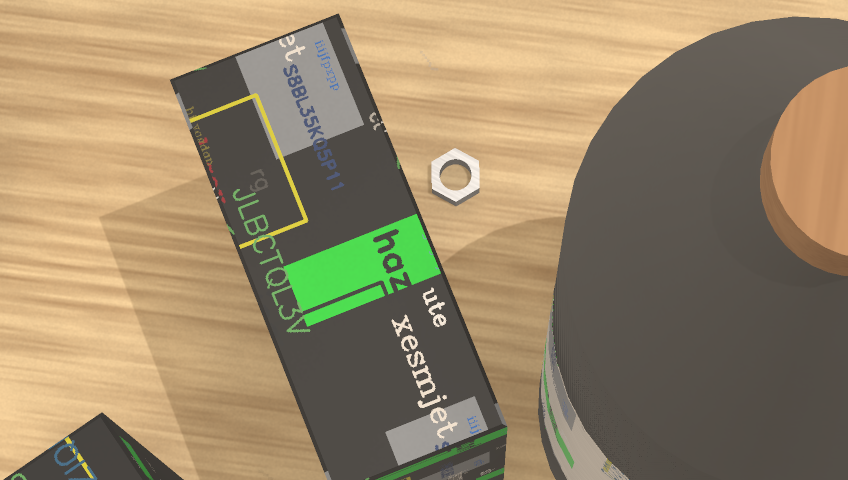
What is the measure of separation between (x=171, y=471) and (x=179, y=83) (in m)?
0.141

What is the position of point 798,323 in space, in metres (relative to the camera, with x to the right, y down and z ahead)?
(0.061, 0.014, 0.430)

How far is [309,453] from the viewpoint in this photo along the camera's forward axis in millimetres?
705

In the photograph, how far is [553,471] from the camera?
2.283ft

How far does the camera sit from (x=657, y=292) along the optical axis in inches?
17.75

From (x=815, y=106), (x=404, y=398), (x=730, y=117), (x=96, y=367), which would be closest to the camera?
(x=815, y=106)

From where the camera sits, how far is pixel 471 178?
71.1 centimetres

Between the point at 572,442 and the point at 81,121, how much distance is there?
19.7 cm

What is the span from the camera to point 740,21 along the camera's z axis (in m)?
0.724

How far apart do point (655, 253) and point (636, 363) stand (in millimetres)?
23

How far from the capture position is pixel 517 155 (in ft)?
2.358

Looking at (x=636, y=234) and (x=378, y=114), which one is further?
(x=378, y=114)

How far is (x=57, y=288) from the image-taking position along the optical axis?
71.5 centimetres

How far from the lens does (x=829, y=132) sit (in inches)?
15.76

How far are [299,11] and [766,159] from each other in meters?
0.336

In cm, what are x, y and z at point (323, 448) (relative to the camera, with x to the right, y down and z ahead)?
(-2.0, 4.1, 52.5)

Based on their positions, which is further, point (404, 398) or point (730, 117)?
point (404, 398)

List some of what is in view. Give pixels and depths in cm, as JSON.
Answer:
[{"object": "nut", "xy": [453, 160], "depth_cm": 71.3}]
